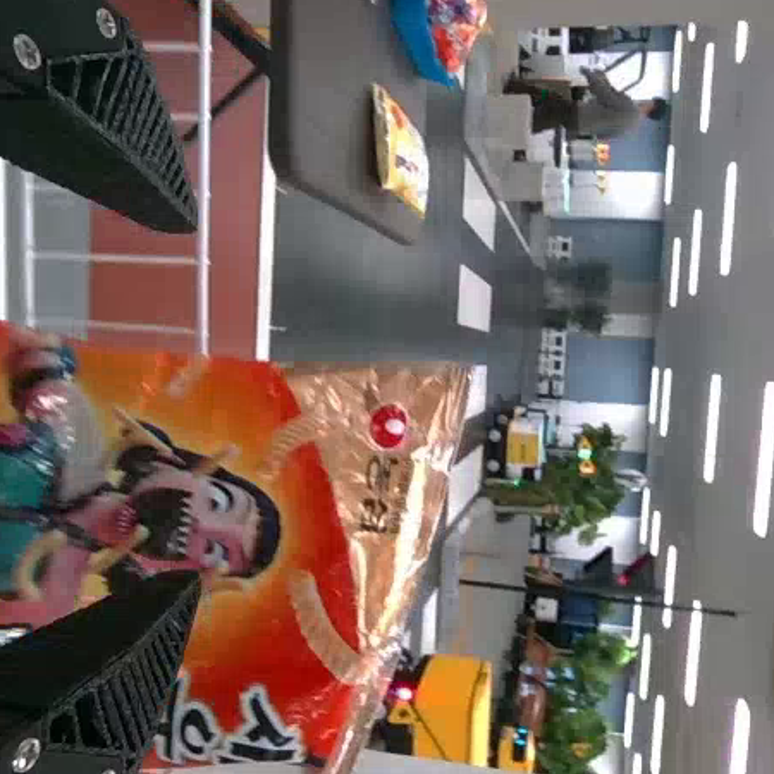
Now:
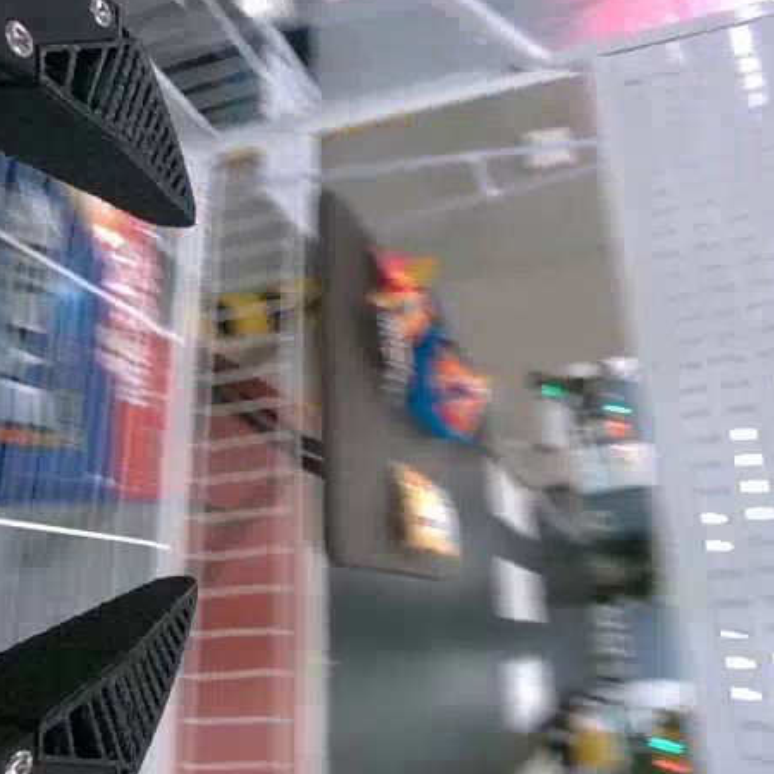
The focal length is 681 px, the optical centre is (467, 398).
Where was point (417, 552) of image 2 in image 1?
[393, 204]
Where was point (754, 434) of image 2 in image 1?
out of view
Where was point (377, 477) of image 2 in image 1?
[354, 97]
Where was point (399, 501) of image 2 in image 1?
[380, 134]
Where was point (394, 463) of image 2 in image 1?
[371, 86]
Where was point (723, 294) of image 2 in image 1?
out of view
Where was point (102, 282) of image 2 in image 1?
out of view
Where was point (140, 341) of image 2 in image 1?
out of view
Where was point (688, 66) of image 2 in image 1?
out of view
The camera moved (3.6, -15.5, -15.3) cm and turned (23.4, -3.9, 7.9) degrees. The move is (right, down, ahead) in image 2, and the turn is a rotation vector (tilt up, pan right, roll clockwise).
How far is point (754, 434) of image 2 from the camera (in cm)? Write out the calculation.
In image 1: out of view, so can't triangulate
Depth by eye ≈ 39.8 cm
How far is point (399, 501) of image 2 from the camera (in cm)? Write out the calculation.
In image 1: (380, 134)
Lens distortion: small
With the camera's turn undone = (380, 134) rotated by (-23.4, 3.9, -7.9) degrees = (417, 434)
Disparity in y = 434 - 501 = -67 px
Pixels from centre = 434 - 398 = 36 px
Depth = (focal length * move down - pixels from centre * move ahead) / disparity = (681 * (-15.5) - 36 * (-15.3)) / (-67) = (-10555.5 - (-550.8)) / (-67) = -10004.7 / (-67) = 149.3 cm
